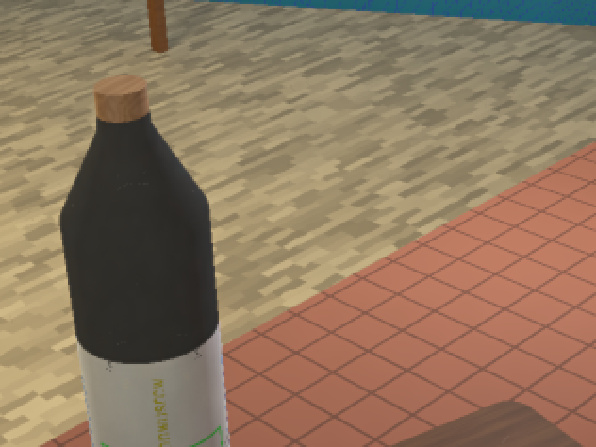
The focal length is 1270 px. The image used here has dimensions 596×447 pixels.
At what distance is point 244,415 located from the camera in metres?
0.948

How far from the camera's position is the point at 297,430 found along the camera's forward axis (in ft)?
3.049

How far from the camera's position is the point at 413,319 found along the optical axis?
1058mm

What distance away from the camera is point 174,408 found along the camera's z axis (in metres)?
0.751

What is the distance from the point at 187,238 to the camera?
2.331 feet

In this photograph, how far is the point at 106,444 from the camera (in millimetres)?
771

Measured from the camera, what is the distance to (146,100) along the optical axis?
0.698 m

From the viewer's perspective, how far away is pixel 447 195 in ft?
8.945

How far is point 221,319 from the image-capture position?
2319 mm
